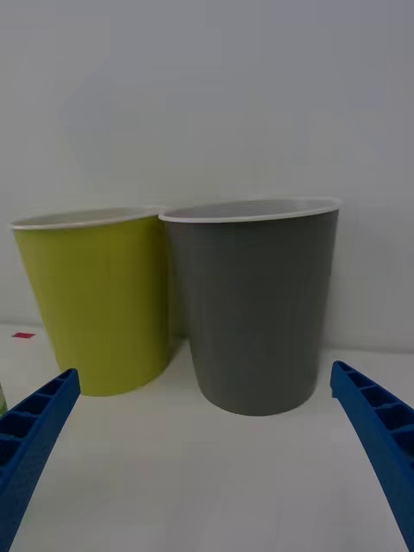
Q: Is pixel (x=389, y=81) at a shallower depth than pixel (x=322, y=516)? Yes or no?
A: no
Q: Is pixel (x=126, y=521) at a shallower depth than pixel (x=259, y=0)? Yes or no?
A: yes
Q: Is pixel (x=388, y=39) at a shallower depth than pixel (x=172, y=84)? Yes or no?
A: yes
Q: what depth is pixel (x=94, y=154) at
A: Looks like 0.517 m.
